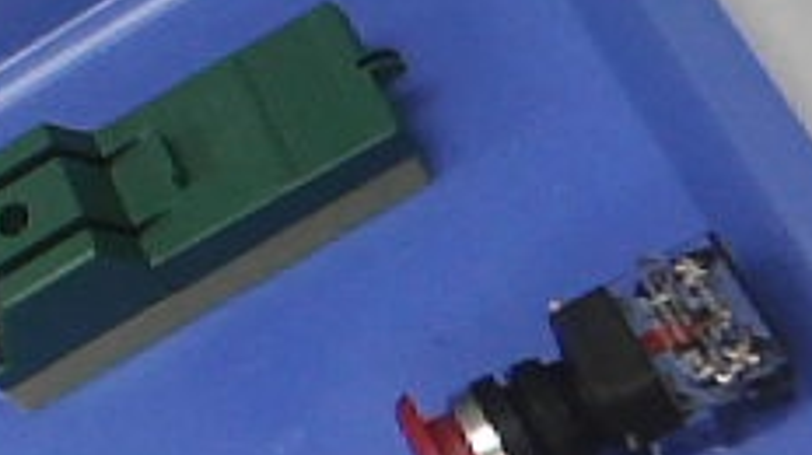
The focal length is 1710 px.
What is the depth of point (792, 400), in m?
0.367
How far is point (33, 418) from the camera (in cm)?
43.9
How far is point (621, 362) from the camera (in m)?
0.351
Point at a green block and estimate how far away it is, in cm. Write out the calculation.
Pixel: (106, 236)
Edge pixels: (136, 114), (237, 290)
Size in pixels = sqrt((237 - 136)^2 + (290 - 114)^2) = 203 px
True size ≈ 4.9 cm
Depth = focal length * true size / size in pixels = 1710 * 4.9 / 203 = 41.3 cm
